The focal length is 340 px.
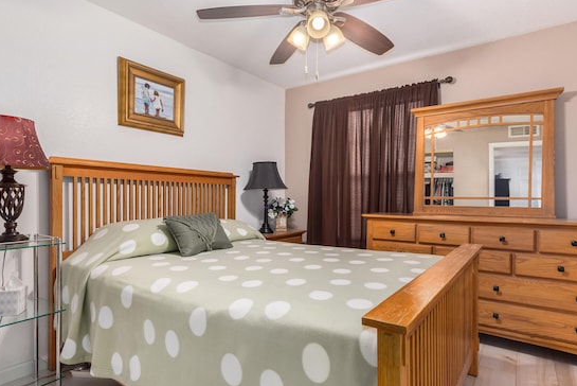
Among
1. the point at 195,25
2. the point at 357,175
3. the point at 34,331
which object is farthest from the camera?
the point at 357,175

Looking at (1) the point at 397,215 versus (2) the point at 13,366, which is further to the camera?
(1) the point at 397,215

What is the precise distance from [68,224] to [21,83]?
0.87 metres

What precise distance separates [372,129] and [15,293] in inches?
119

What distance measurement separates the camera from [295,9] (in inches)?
70.7

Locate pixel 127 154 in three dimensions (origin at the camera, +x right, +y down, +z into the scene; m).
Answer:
(-1.21, -0.29, 2.48)

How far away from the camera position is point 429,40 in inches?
112

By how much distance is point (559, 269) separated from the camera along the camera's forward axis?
219 cm

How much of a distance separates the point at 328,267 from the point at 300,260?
242 mm

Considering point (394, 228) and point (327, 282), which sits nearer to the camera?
point (327, 282)

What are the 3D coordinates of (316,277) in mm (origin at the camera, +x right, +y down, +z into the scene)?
(118, 366, 1479)

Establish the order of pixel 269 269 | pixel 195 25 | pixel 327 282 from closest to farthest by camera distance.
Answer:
pixel 327 282, pixel 269 269, pixel 195 25

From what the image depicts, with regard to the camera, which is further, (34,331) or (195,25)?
(195,25)

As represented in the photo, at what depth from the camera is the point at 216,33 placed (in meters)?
2.68

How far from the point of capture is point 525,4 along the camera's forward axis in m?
2.32

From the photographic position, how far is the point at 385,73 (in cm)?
339

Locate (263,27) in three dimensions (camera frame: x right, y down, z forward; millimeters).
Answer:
(-197, -1272, 2574)

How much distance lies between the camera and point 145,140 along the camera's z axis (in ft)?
8.53

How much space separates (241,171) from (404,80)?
1.83 meters

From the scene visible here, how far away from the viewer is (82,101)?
7.19 ft

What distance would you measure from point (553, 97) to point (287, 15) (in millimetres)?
2059

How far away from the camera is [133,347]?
55.8 inches

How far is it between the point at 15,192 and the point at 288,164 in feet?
9.19
